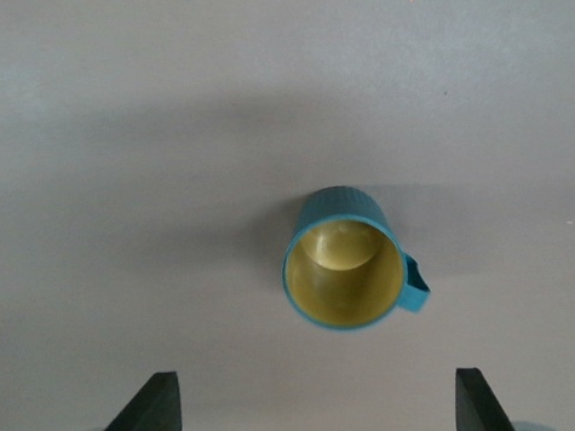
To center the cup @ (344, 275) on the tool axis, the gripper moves 0.9 centimetres right and 2.6 centimetres down.
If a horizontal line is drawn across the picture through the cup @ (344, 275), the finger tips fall below it.
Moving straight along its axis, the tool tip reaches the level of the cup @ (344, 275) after 23.6 centimetres.
